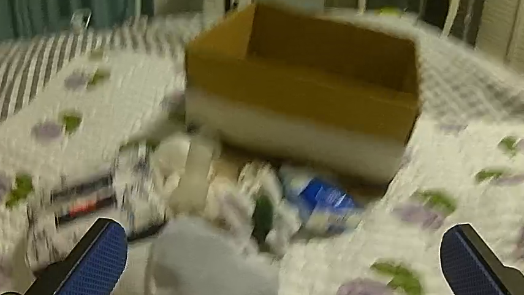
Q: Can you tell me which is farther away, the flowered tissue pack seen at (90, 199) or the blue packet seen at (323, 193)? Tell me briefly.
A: The blue packet is the more distant one.
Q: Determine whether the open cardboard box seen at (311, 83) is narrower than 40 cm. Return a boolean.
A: true
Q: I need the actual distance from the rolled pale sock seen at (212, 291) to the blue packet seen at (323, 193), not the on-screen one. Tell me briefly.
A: ~14.1 cm
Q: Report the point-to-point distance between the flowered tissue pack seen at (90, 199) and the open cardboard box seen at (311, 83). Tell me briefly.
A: About 19.6 cm.
